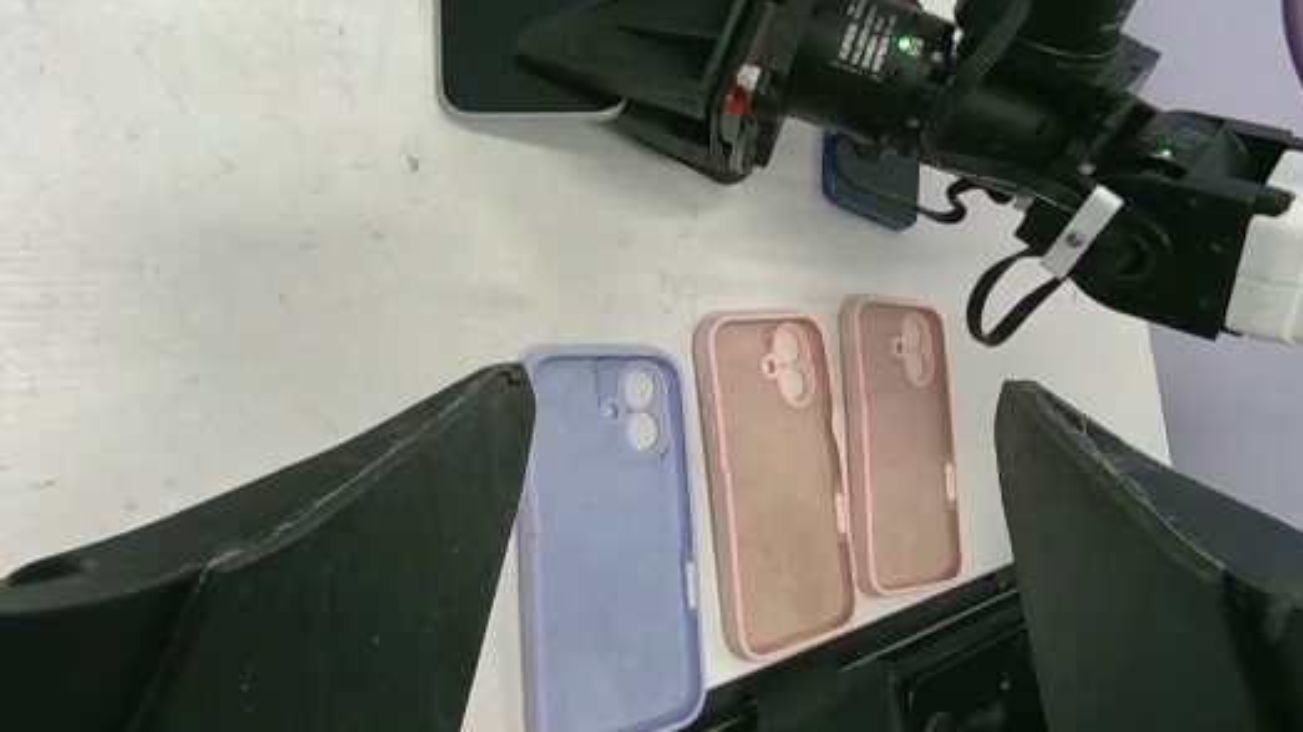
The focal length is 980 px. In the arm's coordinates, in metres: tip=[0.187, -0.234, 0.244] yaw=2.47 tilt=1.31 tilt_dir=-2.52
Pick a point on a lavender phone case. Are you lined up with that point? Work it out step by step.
Lavender phone case: at (611, 636)
Spot straight below the gripper: (254, 485)
Error right in the image ≈ 0.136 m
Error up in the image ≈ -0.046 m
Image right, in the arm's axes = (cos(yaw), sin(yaw)) = (cos(2.47), sin(2.47)) = (-0.783, 0.622)
Image up, in the arm's axes = (-sin(yaw), cos(yaw)) = (-0.622, -0.783)
Move = error right × image right + error up × image up = 0.136 × (-0.783, 0.622) + (-0.046) × (-0.622, -0.783) = (-0.078, 0.121) m
Goal = tip + move = (0.187, -0.234) + (-0.078, 0.121) = (0.109, -0.113) m
Length of the move = √((-0.078)² + 0.121²) = 0.144 m
Lined up (within 0.02 m)? 0.144 ≥ 0.02, so no
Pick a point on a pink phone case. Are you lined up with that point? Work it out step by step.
Pink phone case: at (778, 486)
Spot straight below the gripper: (254, 485)
Error right in the image ≈ 0.220 m
Error up in the image ≈ 0.017 m
Image right, in the arm's axes = (cos(yaw), sin(yaw)) = (cos(2.47), sin(2.47)) = (-0.783, 0.622)
Image up, in the arm's axes = (-sin(yaw), cos(yaw)) = (-0.622, -0.783)
Move = error right × image right + error up × image up = 0.220 × (-0.783, 0.622) + 0.017 × (-0.622, -0.783) = (-0.183, 0.124) m
Goal = tip + move = (0.187, -0.234) + (-0.183, 0.124) = (0.004, -0.110) m
Length of the move = √((-0.183)² + 0.124²) = 0.221 m
Lined up (within 0.02 m)? 0.221 ≥ 0.02, so no
